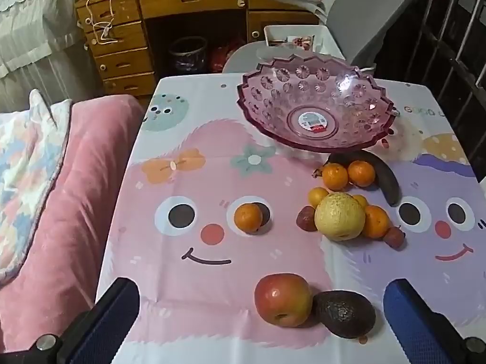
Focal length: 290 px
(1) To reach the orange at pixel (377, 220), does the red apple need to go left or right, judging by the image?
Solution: right
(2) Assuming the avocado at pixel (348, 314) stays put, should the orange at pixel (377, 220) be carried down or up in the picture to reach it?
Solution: down
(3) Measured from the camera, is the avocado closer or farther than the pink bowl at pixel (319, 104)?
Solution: closer
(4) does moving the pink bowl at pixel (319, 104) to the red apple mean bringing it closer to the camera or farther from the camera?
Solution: closer
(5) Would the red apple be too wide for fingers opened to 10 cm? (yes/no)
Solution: no
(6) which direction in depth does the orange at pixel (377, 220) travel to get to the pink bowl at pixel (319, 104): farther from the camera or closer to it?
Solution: farther
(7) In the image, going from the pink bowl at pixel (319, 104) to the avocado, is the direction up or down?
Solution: down
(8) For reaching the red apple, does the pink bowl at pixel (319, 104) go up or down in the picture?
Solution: down
